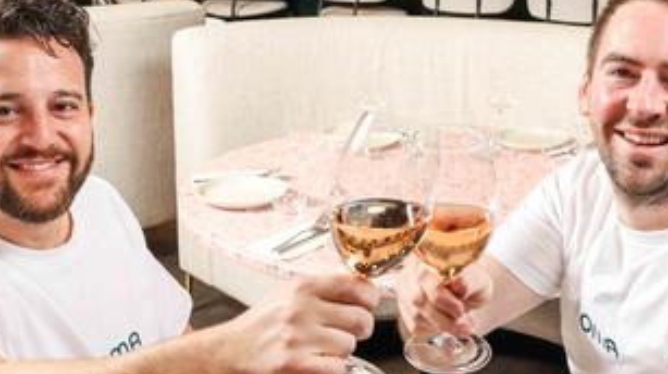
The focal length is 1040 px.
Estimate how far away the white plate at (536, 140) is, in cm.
275.6
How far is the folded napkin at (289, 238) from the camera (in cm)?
196.4
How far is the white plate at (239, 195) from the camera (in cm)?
225.2
